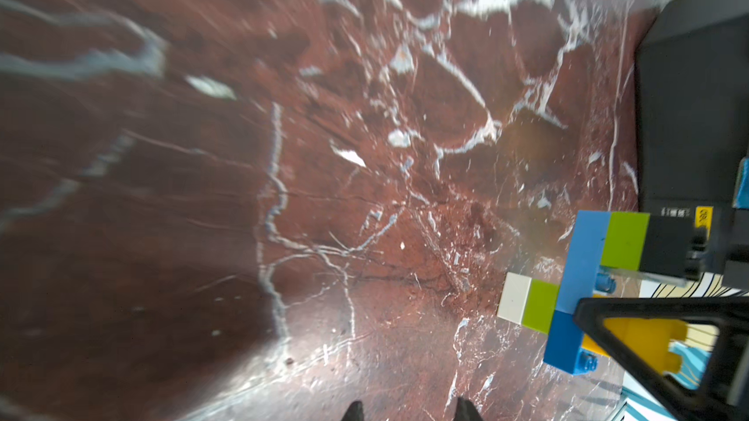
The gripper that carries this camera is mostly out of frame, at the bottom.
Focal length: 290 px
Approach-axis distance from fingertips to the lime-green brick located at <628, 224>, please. Looks like 99 mm.
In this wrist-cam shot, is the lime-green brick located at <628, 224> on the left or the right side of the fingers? It's right for the lime-green brick located at <628, 224>.
